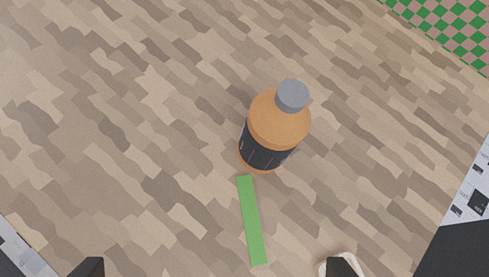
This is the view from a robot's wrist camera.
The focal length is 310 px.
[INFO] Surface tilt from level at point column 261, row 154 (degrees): 90
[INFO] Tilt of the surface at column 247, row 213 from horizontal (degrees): 0
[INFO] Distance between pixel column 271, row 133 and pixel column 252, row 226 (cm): 13.6
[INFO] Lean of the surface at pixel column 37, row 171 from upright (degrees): 90
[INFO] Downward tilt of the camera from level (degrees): 67
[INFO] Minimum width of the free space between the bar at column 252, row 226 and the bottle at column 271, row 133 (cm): 0.6
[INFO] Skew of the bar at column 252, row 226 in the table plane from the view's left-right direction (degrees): 79
